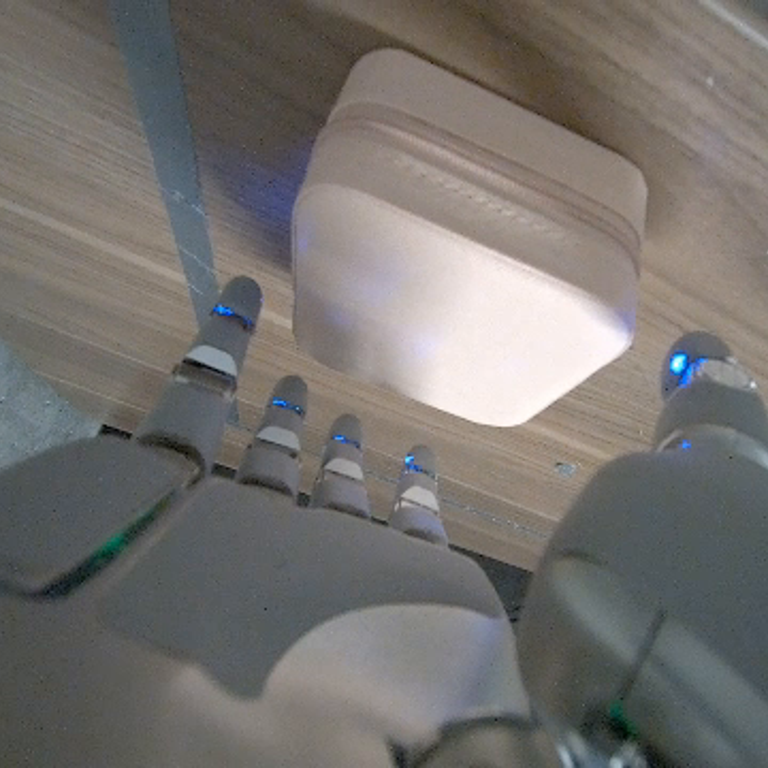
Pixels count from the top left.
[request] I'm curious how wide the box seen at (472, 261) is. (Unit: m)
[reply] About 0.089 meters.
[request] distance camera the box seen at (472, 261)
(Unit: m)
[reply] About 0.116 meters.
